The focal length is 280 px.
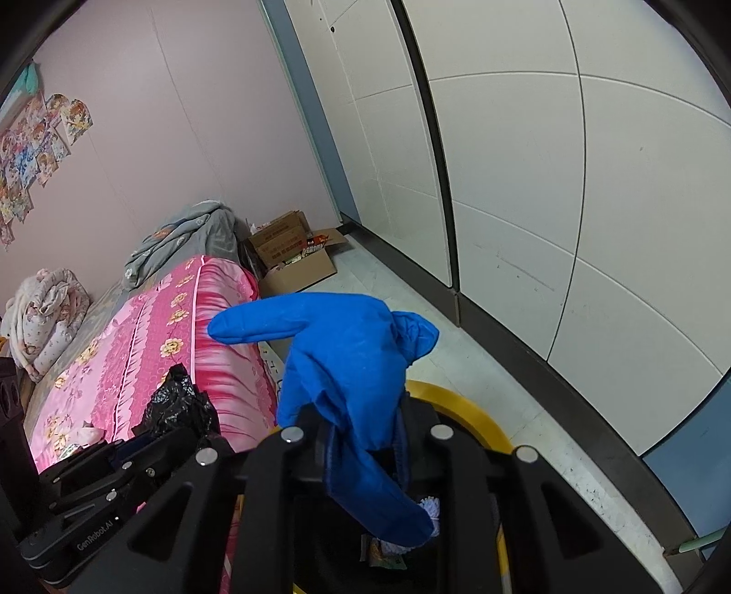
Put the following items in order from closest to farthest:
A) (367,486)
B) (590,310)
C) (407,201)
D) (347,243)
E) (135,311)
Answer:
(367,486), (590,310), (135,311), (407,201), (347,243)

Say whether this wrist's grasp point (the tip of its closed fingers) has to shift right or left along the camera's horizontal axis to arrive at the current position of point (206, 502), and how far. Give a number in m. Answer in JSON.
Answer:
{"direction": "left", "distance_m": 0.039}

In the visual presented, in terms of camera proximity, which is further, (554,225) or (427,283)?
(427,283)

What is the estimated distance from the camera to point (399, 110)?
61.3 cm

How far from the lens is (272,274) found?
1.386 meters

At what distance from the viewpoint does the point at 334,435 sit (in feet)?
0.262

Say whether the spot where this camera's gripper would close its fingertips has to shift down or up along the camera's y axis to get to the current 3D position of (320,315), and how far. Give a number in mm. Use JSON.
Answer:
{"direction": "up", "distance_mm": 35}

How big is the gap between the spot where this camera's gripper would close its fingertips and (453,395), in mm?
169

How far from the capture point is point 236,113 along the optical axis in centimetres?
115.3

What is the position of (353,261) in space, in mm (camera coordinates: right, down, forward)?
(-67, -285, 1573)

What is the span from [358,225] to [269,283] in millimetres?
574

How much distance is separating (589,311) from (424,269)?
2.250 ft

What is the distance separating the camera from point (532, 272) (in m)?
0.518

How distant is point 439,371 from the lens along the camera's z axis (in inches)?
36.06

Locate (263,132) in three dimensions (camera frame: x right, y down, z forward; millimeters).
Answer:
(-579, -1018, 1283)

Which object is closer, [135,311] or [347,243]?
[135,311]

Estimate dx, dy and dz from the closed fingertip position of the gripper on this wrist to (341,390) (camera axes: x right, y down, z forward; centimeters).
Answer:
(-0.9, -1.0, -3.9)

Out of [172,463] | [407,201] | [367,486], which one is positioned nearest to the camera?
[367,486]

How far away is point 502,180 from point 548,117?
18.5cm

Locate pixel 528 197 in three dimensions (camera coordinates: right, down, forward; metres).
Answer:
(0.303, -0.212, 0.428)

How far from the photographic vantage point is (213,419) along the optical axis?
0.514 ft

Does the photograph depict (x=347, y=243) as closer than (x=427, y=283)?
No

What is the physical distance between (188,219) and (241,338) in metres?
1.380

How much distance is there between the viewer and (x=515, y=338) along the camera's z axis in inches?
27.27

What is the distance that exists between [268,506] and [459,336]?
1.016 m

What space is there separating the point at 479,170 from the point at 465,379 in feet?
2.087

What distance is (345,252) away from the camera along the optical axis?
1.665 m
